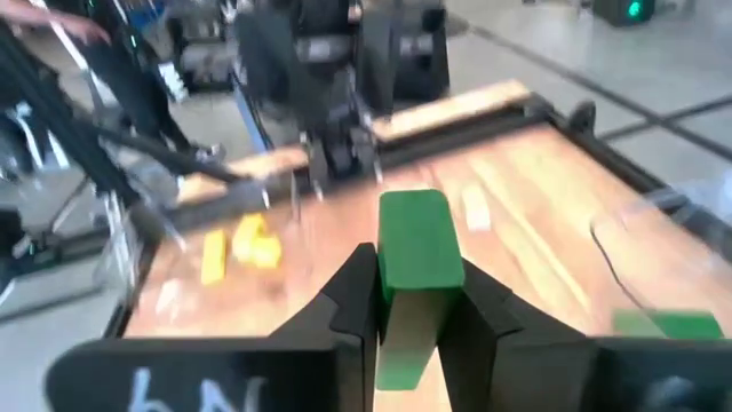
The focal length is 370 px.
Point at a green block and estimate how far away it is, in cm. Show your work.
Position in the image: (418, 245)
Edge pixels: (382, 289), (460, 290)
Size in pixels = sqrt((460 - 382)**2 + (290 - 289)**2) = 78 px
True size ~ 1.6 cm
Distance from the camera = focal length * true size / size in pixels = 370 * 1.6 / 78 = 7.6 cm
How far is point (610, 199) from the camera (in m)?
0.47
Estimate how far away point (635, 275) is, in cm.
38.8
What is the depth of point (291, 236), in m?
0.56
